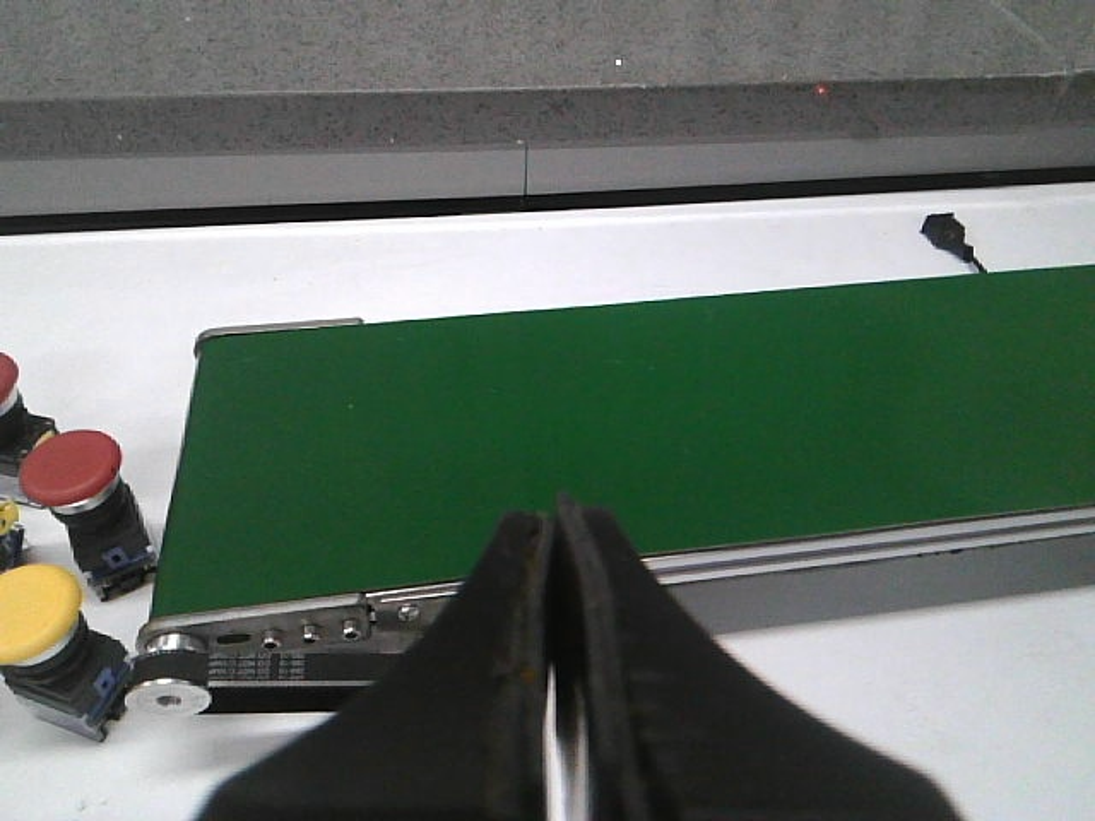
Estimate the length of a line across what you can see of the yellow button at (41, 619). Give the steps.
True size ≈ 3.4 cm
Edge pixels: (41, 565), (41, 657)
Apparent size = 657 - 565 = 92 px
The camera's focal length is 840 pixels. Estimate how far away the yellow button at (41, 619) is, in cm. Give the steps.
Depth = focal length * true size / apparent size = 840 * 3.4 / 92 = 31.0 cm
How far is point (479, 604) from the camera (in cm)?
8.9
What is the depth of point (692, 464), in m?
0.363
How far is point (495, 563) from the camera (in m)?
0.099
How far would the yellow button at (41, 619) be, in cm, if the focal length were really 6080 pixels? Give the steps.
Depth = focal length * true size / apparent size = 6080 * 3.4 / 92 = 224.7 cm
